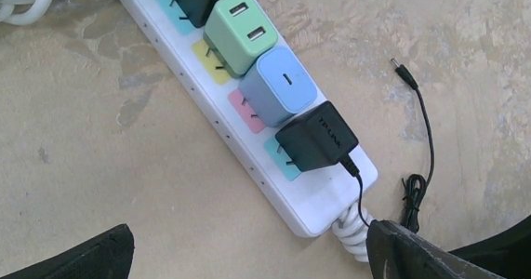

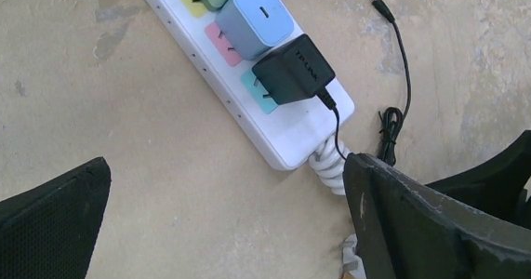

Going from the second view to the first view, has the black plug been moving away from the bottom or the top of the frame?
The top
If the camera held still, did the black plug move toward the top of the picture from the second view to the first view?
No
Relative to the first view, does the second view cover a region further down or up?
Down
